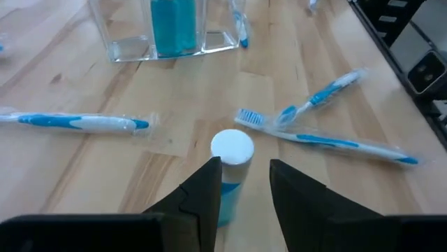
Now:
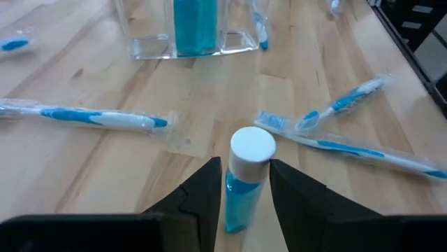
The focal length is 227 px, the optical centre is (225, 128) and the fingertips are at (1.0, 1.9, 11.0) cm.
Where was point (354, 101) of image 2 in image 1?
[331, 95]
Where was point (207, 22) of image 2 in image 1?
[186, 22]
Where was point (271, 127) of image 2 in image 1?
[251, 124]
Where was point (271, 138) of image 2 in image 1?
[249, 140]
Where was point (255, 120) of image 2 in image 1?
[236, 118]
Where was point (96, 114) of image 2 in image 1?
[76, 118]
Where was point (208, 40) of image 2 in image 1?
[188, 41]
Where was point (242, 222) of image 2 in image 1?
[222, 218]
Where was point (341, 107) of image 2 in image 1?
[318, 101]
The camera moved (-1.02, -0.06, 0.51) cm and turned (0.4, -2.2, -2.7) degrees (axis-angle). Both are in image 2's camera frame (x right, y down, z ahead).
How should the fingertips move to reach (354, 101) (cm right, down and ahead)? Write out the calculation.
Match in image 1: (331, 95)
Lens distortion: small
Corrected for the turn = (331, 95) rotated by (-0.4, 2.2, 2.7) degrees = (343, 101)
Parallax in x = 343 − 354 = -11 px
Pixels from centre = 343 − 225 = 118 px
Depth = (focal length × move right − pixels from centre × move ahead) ÷ parallax = (227 × (-1.02) − 118 × 0.51) ÷ (-11) = (-231.54 − 60.18) ÷ (-11) = -291.72 ÷ (-11) = 26.5 cm
Right of the camera = (x − centre x) × depth ÷ focal length = (354 − 225) × 26.5 ÷ 227 = 15.1 cm
Down from the camera = (y − centre y) × depth ÷ focal length = (101 − 128) × 26.5 ÷ 227 = -3.2 cm
From the fingertips = (right, down, depth) − fingertips = (15.1, -3.2, 26.5) − (1.0, 1.9, 11.0) = (14.1, -5.1, 15.5) cm
Between the fingers? no
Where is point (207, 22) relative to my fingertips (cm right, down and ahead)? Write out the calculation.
Match in image 1: (186, 22)
Lens distortion: small
Corrected for the turn = (186, 22) rotated by (-0.4, 2.2, 2.7) degrees = (200, 23)
Parallax in x = 200 − 207 = -7 px, too small to triangulate
Depth ≈ 27.9 cm
Right of the camera = (x − centre x) × depth ÷ focal length = (207 − 225) × 27.9 ÷ 227 = -2.2 cm
Down from the camera = (y − centre y) × depth ÷ focal length = (22 − 128) × 27.9 ÷ 227 = -13.0 cm
From the fingertips = (right, down, depth) − fingertips = (-2.2, -13.0, 27.9) − (1.0, 1.9, 11.0) = (-3.2, -14.9, 16.9) cm
Between the fingers? no
